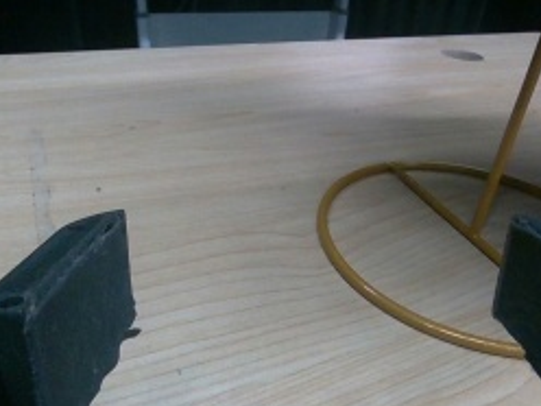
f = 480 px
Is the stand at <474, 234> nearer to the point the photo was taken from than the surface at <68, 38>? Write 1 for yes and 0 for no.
1
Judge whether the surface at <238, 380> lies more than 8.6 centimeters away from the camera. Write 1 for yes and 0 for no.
1
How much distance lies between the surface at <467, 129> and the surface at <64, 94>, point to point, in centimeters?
around 32.8 centimeters
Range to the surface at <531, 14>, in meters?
around 1.416 meters
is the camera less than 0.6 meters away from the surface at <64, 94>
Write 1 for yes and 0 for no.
1
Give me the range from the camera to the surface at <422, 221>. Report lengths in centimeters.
around 26.4 centimeters
